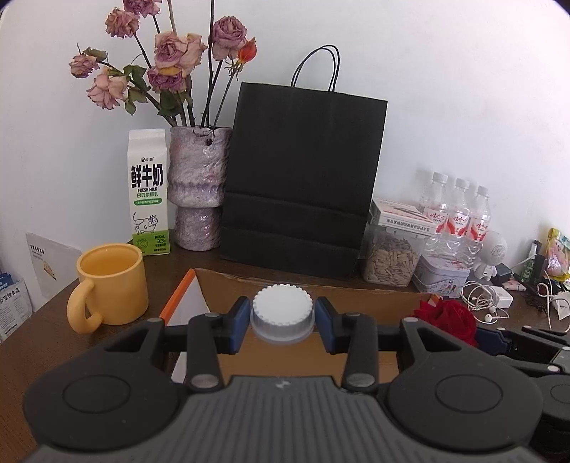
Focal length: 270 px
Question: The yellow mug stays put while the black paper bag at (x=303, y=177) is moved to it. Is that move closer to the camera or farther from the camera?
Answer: closer

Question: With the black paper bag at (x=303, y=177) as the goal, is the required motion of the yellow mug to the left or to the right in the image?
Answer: right

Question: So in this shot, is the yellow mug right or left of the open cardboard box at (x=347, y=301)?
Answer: left

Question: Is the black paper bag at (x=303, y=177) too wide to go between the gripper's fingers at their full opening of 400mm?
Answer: No

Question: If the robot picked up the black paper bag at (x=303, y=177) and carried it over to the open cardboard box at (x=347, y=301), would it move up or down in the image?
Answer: down

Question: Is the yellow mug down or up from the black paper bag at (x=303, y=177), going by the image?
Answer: down

